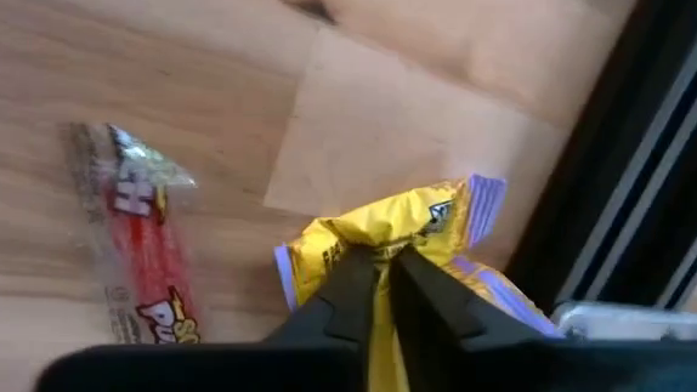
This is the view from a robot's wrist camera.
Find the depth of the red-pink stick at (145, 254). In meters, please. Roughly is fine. 0.10 meters
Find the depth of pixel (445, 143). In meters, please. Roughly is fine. 0.12 meters
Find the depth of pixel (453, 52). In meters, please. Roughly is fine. 0.11 meters
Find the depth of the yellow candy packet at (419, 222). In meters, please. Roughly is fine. 0.11 meters
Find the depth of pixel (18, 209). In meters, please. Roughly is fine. 0.09 meters
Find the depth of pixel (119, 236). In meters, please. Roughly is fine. 0.09 meters
